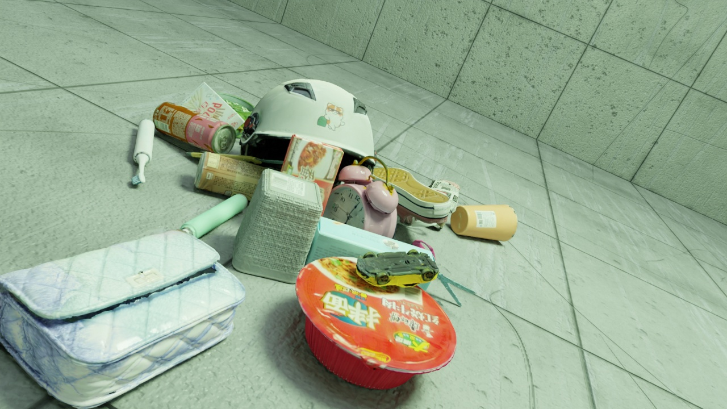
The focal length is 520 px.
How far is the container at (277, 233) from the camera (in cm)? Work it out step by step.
Endpoints: (294, 176), (262, 277)
True size ≈ 13.8 cm
Size in pixels = √((294 - 262)² + (277 - 176)²) = 106 px
Distance = focal length · true size / size in pixels = 520 · 13.8 / 106 = 67.7 cm
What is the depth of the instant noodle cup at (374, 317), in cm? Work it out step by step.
Endpoints: (295, 284), (452, 357)
True size ≈ 19.7 cm
Size in pixels = √((452 - 295)² + (357 - 284)²) = 173 px
Distance = focal length · true size / size in pixels = 520 · 19.7 / 173 = 59.2 cm
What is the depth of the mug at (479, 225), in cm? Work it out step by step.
Endpoints: (450, 222), (517, 222)
True size ≈ 13.9 cm
Size in pixels = 517 - 450 = 67 px
Distance = focal length · true size / size in pixels = 520 · 13.9 / 67 = 107.9 cm
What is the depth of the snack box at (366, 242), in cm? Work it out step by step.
Endpoints: (306, 260), (434, 256)
True size ≈ 17.5 cm
Size in pixels = √((434 - 306)² + (260 - 256)²) = 128 px
Distance = focal length · true size / size in pixels = 520 · 17.5 / 128 = 71.1 cm
